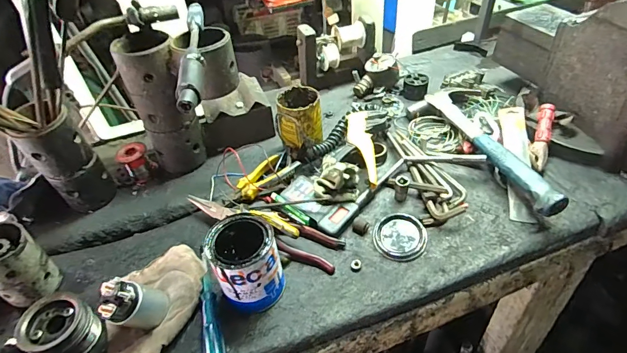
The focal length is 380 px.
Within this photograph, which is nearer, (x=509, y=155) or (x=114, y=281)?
(x=114, y=281)

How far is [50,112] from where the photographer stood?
515 millimetres

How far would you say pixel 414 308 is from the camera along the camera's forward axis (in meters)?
0.497

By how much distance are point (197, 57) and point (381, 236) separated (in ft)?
1.166

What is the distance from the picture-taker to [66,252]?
23.25 inches

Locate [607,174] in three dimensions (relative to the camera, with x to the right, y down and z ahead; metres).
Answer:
(0.479, -0.004, 0.612)

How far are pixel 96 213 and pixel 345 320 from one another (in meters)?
0.456

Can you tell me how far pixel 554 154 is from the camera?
65.0 cm

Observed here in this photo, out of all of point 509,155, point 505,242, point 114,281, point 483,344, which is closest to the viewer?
point 114,281

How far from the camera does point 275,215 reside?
1.947 ft

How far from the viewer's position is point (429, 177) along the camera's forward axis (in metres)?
0.634

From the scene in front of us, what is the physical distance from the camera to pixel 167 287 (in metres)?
0.513

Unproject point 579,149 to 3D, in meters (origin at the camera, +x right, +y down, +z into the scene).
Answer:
(0.449, -0.045, 0.634)

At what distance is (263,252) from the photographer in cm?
44.2

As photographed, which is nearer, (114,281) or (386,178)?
(114,281)

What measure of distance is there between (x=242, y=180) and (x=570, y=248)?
52.0 centimetres

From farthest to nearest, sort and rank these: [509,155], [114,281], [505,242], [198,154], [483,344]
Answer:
[483,344] → [198,154] → [509,155] → [505,242] → [114,281]

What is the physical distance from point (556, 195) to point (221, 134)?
1.890ft

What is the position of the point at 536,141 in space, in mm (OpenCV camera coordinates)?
(375, -58, 631)

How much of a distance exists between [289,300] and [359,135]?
30.5cm

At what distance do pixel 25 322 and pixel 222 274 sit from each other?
9.85 inches

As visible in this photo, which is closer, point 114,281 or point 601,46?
point 114,281

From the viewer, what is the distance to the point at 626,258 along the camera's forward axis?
1.161m
